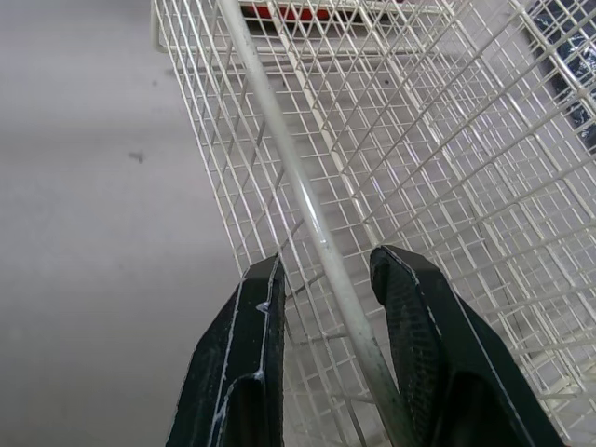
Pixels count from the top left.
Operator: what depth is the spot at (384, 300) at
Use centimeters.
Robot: 9.2 cm
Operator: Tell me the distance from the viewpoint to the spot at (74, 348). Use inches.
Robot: 5.5 in
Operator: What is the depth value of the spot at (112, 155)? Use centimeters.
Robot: 17.5 cm
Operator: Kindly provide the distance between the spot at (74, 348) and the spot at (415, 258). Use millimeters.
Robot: 134 mm
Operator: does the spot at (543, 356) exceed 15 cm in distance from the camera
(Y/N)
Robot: Y
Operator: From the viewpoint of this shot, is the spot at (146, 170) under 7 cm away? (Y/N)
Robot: N
